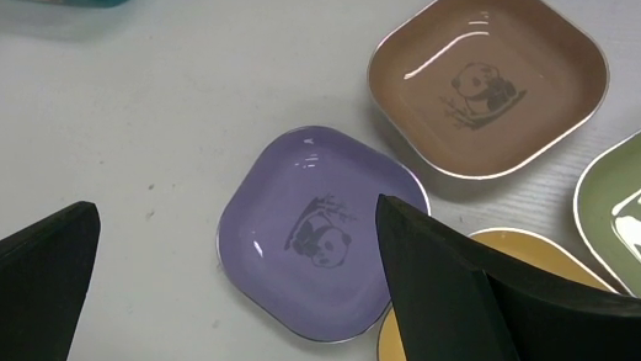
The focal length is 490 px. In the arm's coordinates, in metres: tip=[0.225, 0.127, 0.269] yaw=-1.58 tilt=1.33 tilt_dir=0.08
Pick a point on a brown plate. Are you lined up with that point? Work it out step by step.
Brown plate: at (487, 77)
Where the gripper would land if lowered straight down: (366, 304)
Error right in the picture ≈ 0.114 m
Error up in the picture ≈ 0.164 m
Picture right, in the arm's axes = (cos(yaw), sin(yaw)) = (cos(-1.58), sin(-1.58)) = (-0.009, -1.000)
Picture up, in the arm's axes = (-sin(yaw), cos(yaw)) = (1.000, -0.009)
Move = error right × picture right + error up × picture up = 0.114 × (-0.009, -1.000) + 0.164 × (1.000, -0.009) = (0.163, -0.115) m
Target = tip + move = (0.225, 0.127) + (0.163, -0.115) = (0.388, 0.012) m
Distance to move = √(0.163² + (-0.115)²) = 0.199 m
Lined up (within 0.02 m)? 0.199 ≥ 0.02, so no
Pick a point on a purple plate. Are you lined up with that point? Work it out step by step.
Purple plate: at (298, 249)
Where the gripper would land if lowered straight down: (366, 304)
Error right in the picture ≈ -0.050 m
Error up in the picture ≈ 0.046 m
Picture right, in the arm's axes = (cos(yaw), sin(yaw)) = (cos(-1.58), sin(-1.58)) = (-0.009, -1.000)
Picture up, in the arm's axes = (-sin(yaw), cos(yaw)) = (1.000, -0.009)
Move = error right × picture right + error up × picture up = -0.050 × (-0.009, -1.000) + 0.046 × (1.000, -0.009) = (0.046, 0.050) m
Target = tip + move = (0.225, 0.127) + (0.046, 0.050) = (0.271, 0.177) m
Distance to move = √(0.046² + 0.050²) = 0.068 m
Lined up (within 0.02 m)? 0.068 ≥ 0.02, so no
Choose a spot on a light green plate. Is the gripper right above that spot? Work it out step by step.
Light green plate: at (610, 187)
Where the gripper would land if lowered straight down: (366, 304)
Error right in the picture ≈ 0.168 m
Error up in the picture ≈ 0.061 m
Picture right, in the arm's axes = (cos(yaw), sin(yaw)) = (cos(-1.58), sin(-1.58)) = (-0.009, -1.000)
Picture up, in the arm's axes = (-sin(yaw), cos(yaw)) = (1.000, -0.009)
Move = error right × picture right + error up × picture up = 0.168 × (-0.009, -1.000) + 0.061 × (1.000, -0.009) = (0.059, -0.169) m
Target = tip + move = (0.225, 0.127) + (0.059, -0.169) = (0.284, -0.042) m
Distance to move = √(0.059² + (-0.169)²) = 0.179 m
Lined up (within 0.02 m)? 0.179 ≥ 0.02, so no
